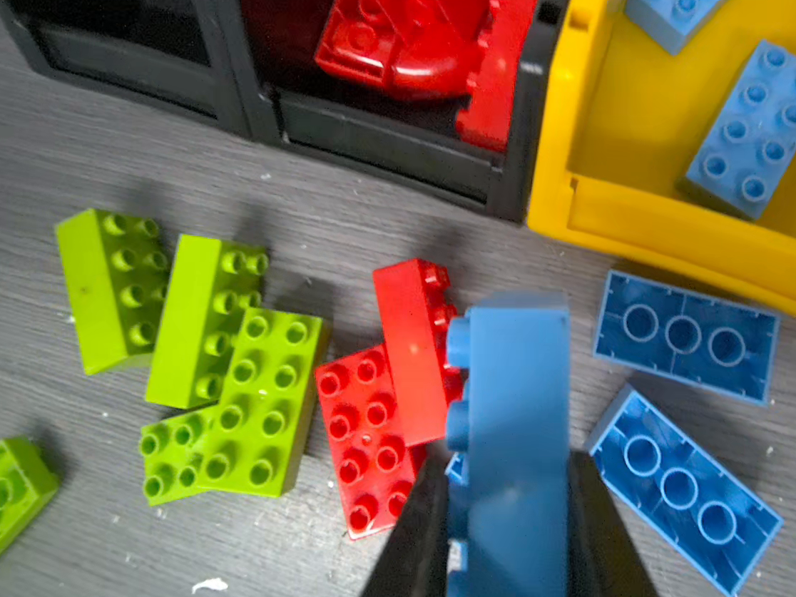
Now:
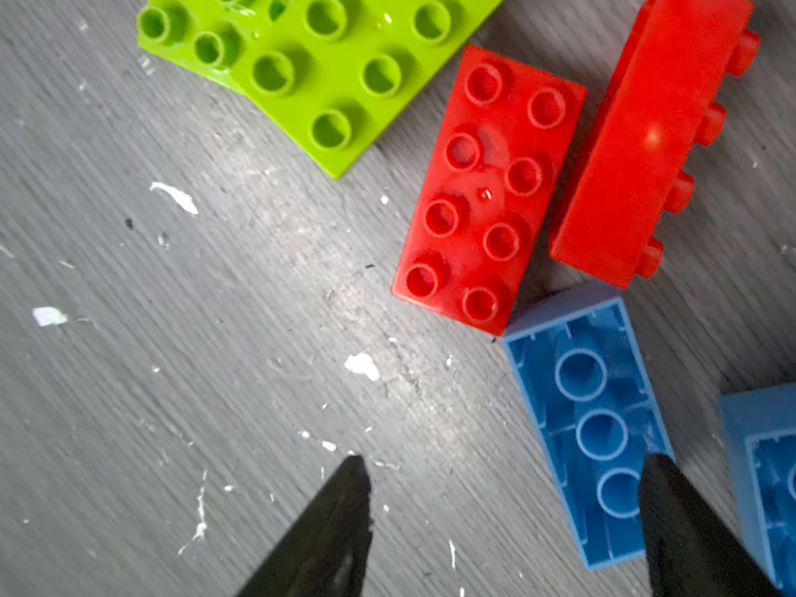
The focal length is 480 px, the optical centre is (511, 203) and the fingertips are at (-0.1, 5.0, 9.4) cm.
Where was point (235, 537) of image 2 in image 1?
out of view
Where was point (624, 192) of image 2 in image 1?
[419, 385]
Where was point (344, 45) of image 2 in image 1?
[247, 422]
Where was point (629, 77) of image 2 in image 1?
[385, 331]
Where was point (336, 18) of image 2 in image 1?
[237, 413]
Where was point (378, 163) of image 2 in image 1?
[315, 465]
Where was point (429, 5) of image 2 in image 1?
[281, 369]
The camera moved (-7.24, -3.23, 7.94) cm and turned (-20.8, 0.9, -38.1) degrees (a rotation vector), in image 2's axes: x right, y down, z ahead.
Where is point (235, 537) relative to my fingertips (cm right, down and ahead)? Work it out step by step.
Same point in image 1: out of view, so can't triangulate
Estimated depth ~ 16.0 cm
Right of the camera ~ -9.2 cm
Down from the camera ~ 10.4 cm
From the fingertips = (right, down, depth) - fingertips = (-9.2, 10.4, 16.0) - (-0.1, 5.0, 9.4) = (-9.1, 5.4, 6.6) cm
Between the fingers? no
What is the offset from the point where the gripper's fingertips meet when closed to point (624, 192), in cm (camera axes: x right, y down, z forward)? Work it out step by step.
Same point in image 1: (419, 385)
Lens distortion: small
Corrected for the turn = (419, 385) rotated by (20.8, -0.9, 38.1) degrees = (381, 122)
Parallax in x = 381 - 624 = -243 px
Pixels from centre = 381 - 511 = -130 px
Depth = (focal length * move right - pixels from centre * move ahead) / parallax = (480 * (-7.24) - (-130) * 7.94) / (-243) = (-3475.2 - (-1032.2)) / (-243) = -2443 / (-243) = 10.1 cm
Right of the camera = (x - centre x) * depth / focal length = (624 - 511) * 10.1 / 480 = 2.4 cm
Down from the camera = (y - centre y) * depth / focal length = (192 - 203) * 10.1 / 480 = -0.2 cm
From the fingertips = (right, down, depth) - fingertips = (2.4, -0.2, 10.1) - (-0.1, 5.0, 9.4) = (2.5, -5.2, 0.7) cm
Between the fingers? no
